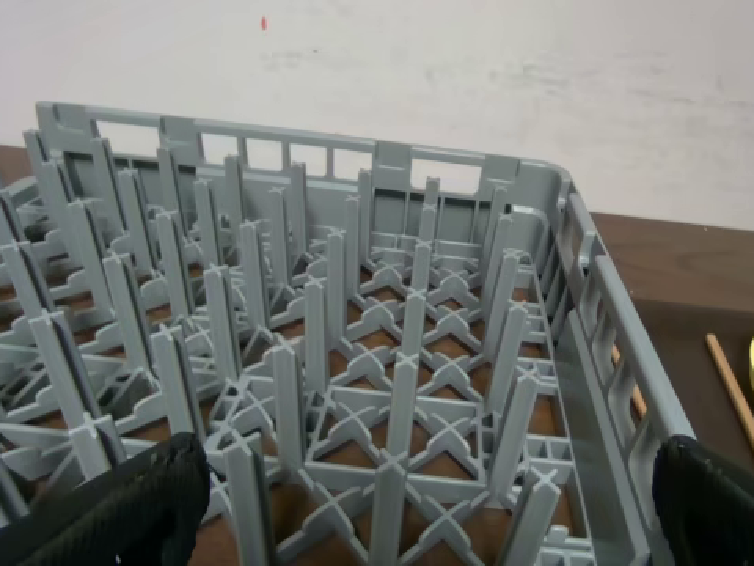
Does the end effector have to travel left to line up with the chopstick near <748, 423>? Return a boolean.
False
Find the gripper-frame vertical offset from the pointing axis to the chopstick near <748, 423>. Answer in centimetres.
Down by 15.4 cm.
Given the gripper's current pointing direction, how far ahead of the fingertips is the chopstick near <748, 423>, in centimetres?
18.5 cm.
